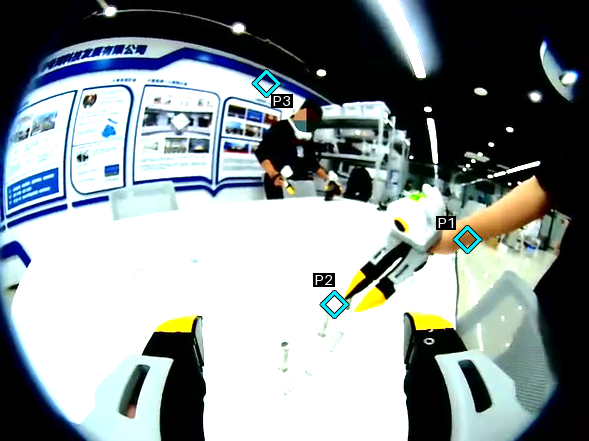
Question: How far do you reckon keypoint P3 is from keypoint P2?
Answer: 113.6 in

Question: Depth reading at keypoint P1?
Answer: 9.0 in

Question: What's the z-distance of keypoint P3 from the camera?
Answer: 86.4 in

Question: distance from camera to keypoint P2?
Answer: 14.2 in

